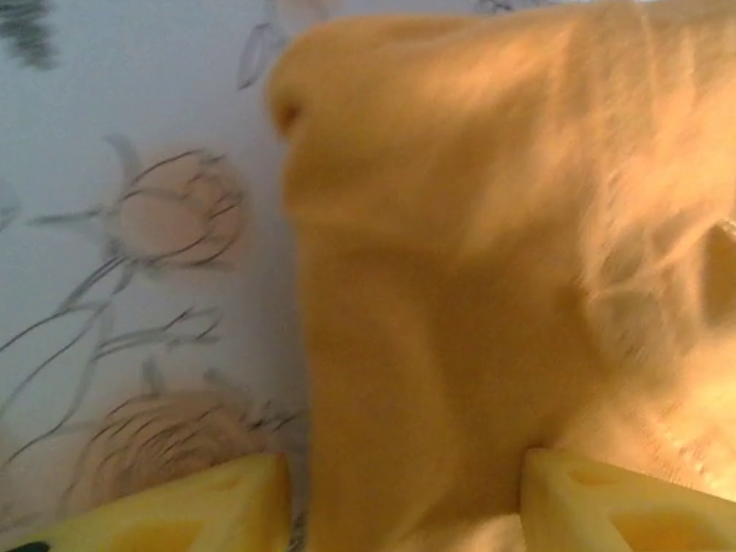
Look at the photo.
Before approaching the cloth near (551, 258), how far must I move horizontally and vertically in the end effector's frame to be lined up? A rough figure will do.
It's 2 cm to the right and 3 cm up in the gripper's frame.
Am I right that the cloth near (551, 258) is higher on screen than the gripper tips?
Yes.
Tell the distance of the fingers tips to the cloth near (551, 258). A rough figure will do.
Around 4 cm to the cloth near (551, 258).
